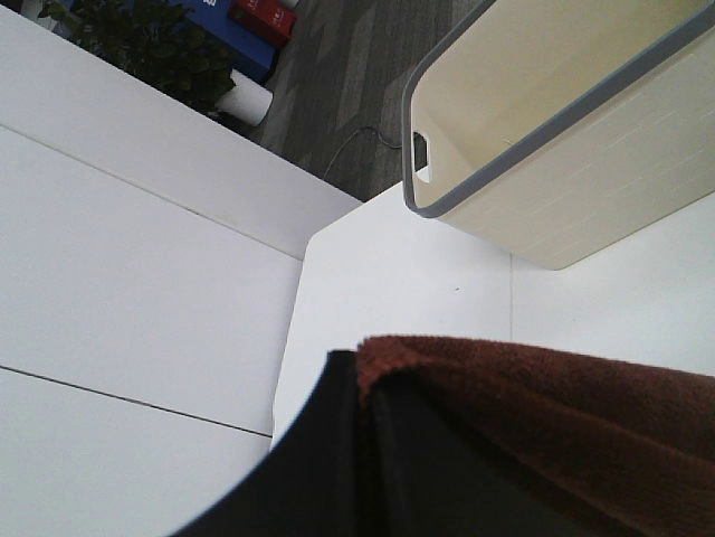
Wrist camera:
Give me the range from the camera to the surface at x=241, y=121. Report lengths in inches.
174.1 inches

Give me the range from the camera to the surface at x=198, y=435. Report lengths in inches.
37.8 inches

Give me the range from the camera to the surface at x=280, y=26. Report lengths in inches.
180.1 inches

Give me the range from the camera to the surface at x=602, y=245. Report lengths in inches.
24.1 inches

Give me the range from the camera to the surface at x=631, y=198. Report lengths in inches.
21.5 inches

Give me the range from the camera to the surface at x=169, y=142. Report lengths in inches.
49.2 inches

